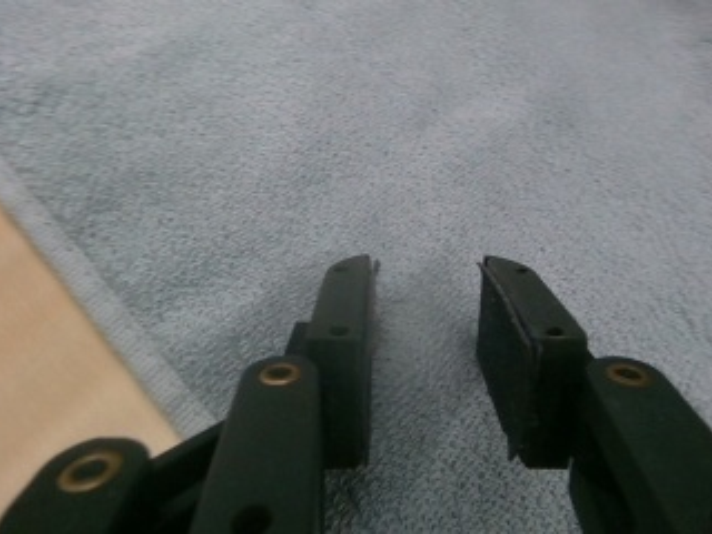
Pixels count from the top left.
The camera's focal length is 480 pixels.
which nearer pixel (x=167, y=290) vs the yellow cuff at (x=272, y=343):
Not in this picture
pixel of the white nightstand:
No white nightstand in view
